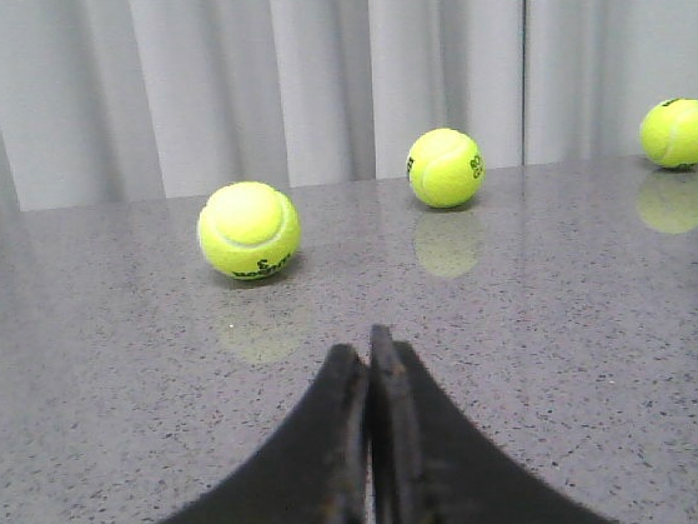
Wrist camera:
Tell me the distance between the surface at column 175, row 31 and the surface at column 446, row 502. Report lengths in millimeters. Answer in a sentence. The distance from the surface at column 175, row 31 to the surface at column 446, row 502 is 635mm.
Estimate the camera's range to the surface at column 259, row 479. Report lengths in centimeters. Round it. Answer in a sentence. In this image, the depth of the surface at column 259, row 479 is roughly 7cm.
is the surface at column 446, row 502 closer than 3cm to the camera no
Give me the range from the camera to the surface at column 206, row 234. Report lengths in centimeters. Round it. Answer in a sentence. The z-distance from the camera to the surface at column 206, row 234 is 43cm.
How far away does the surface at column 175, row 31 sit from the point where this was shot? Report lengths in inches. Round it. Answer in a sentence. The surface at column 175, row 31 has a depth from the camera of 24in.
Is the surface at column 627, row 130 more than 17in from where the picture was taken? yes
